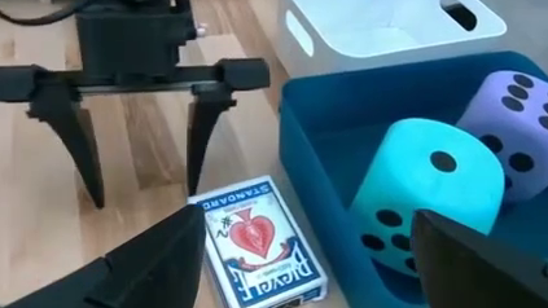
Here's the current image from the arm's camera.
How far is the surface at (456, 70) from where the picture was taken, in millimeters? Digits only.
386

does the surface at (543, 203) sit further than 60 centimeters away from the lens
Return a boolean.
false

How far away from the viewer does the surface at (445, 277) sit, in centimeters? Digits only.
9.0

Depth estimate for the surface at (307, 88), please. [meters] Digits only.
0.337

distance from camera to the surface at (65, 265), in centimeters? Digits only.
27.6

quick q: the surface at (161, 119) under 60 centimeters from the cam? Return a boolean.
true

